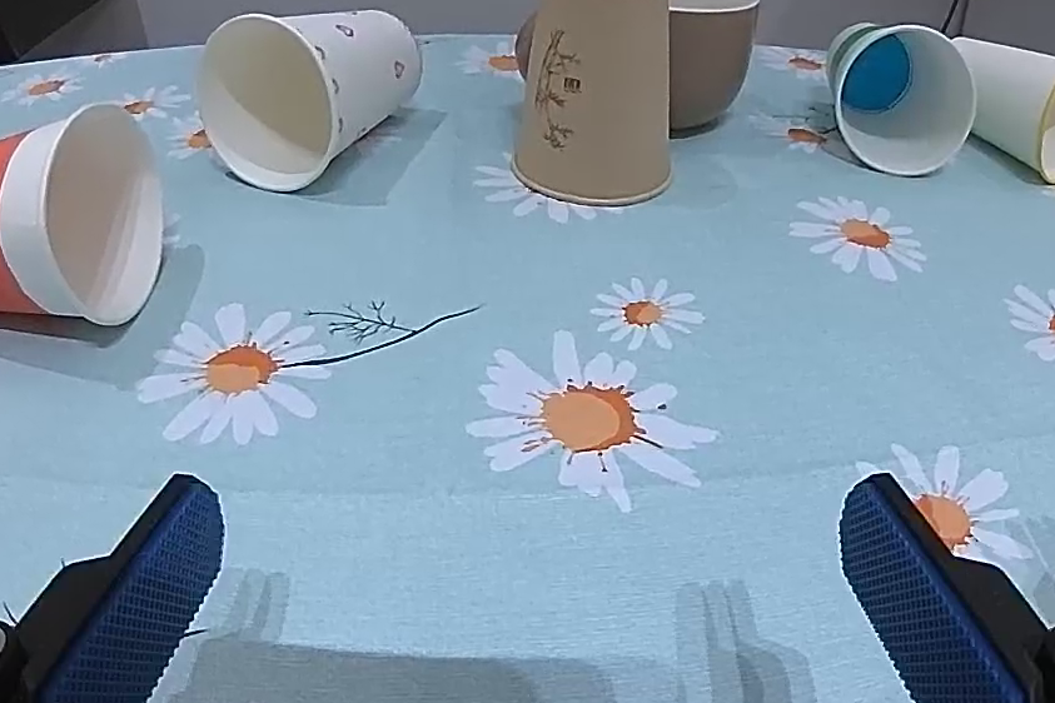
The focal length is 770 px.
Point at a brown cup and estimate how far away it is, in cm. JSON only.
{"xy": [595, 80], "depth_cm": 28.8}
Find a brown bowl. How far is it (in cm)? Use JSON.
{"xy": [713, 13], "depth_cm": 32.2}
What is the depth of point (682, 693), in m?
0.14
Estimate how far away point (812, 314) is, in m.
0.26
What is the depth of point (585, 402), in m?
0.22
